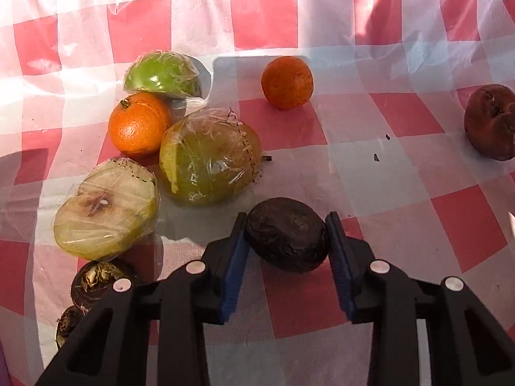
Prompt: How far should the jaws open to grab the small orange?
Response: 3.7 centimetres

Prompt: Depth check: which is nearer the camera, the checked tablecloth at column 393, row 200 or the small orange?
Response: the checked tablecloth

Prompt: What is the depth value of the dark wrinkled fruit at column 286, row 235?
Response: 10.1 centimetres

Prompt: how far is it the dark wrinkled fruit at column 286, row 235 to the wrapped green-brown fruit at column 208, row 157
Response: 5.6 centimetres

